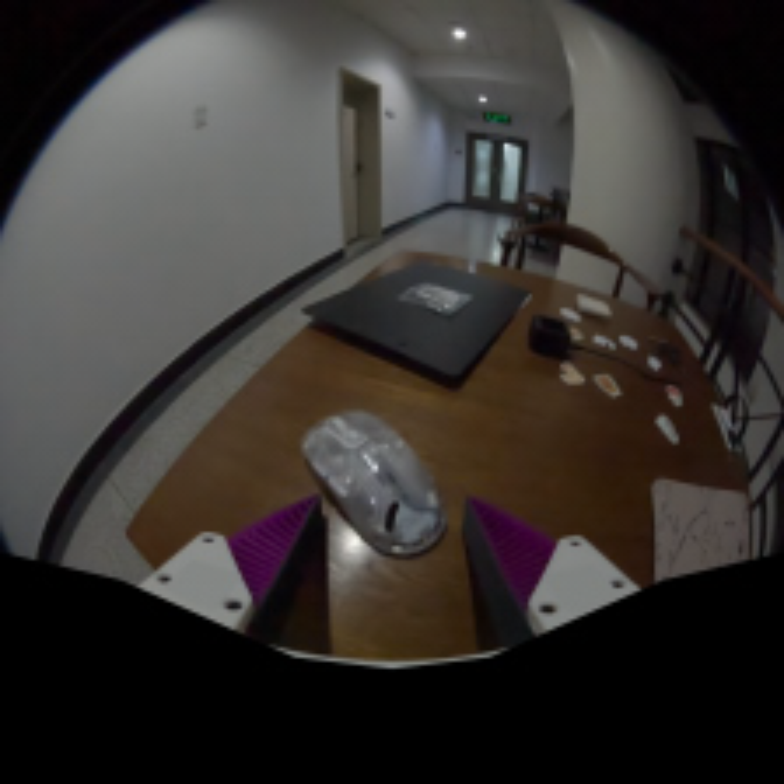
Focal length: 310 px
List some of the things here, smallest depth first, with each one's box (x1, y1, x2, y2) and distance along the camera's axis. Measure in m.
1. transparent computer mouse: [301, 410, 444, 556]; 0.193 m
2. small paper sticker: [595, 374, 623, 399]; 0.309 m
3. small paper sticker: [560, 364, 584, 385]; 0.322 m
4. black power adapter: [528, 315, 570, 360]; 0.337 m
5. black laptop: [304, 262, 532, 385]; 0.382 m
6. wooden chair: [500, 224, 665, 312]; 0.997 m
7. glass double door: [466, 133, 528, 214]; 5.212 m

